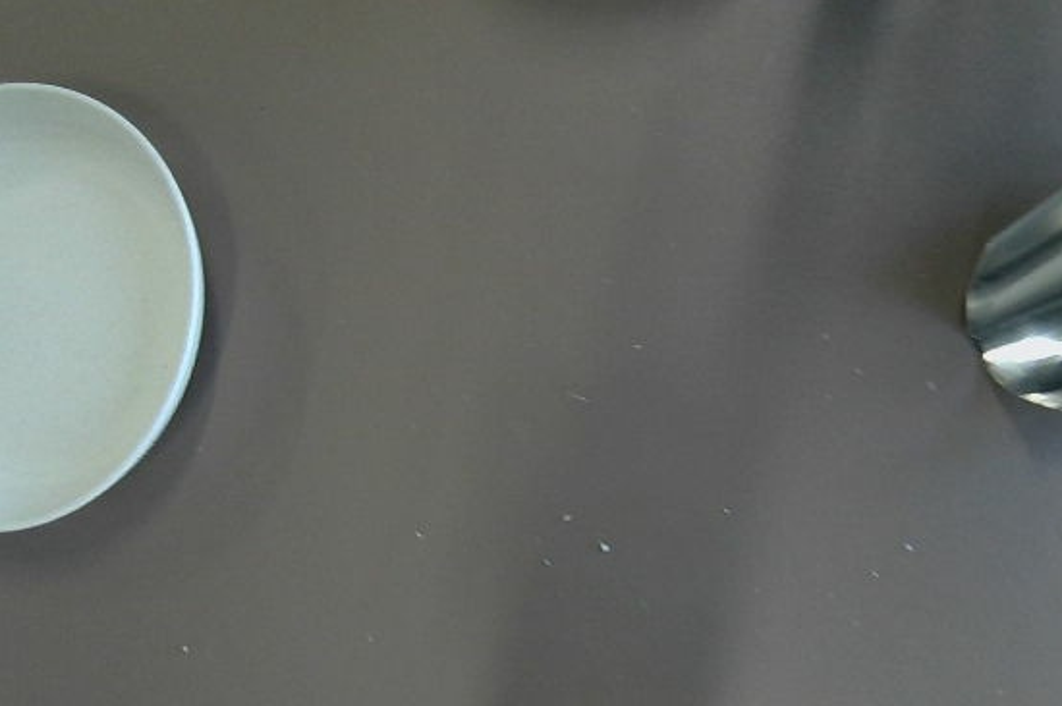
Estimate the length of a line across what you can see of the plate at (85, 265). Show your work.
True size ≈ 18.3 cm
Edges: (85, 97), (85, 502)
Size in the image = 502 − 97 = 405 px
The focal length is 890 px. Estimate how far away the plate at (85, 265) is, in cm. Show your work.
Depth = focal length × true size ÷ size in the image = 890 × 18.3 ÷ 405 = 40.2 cm
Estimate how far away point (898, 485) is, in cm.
34.9
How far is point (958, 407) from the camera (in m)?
0.347
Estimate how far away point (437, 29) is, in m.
0.393
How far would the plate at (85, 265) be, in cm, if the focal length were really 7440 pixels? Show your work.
Depth = focal length × true size ÷ size in the image = 7440 × 18.3 ÷ 405 = 336.2 cm
